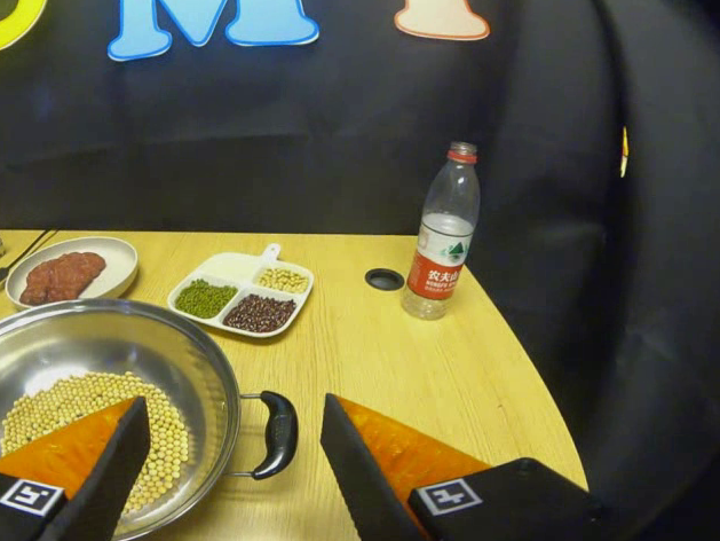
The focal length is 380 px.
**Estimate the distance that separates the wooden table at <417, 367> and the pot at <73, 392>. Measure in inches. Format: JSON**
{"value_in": 13.6}

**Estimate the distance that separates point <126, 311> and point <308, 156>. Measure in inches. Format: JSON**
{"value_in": 16.5}

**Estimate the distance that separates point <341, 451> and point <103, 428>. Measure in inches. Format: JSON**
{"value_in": 3.4}

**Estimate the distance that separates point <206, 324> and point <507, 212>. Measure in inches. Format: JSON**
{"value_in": 23.4}

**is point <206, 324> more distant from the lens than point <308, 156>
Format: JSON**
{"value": false}

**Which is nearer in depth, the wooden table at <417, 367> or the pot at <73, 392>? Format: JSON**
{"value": "pot"}

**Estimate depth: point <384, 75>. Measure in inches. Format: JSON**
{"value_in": 21.1}

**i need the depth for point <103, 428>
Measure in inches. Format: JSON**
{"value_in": 3.7}

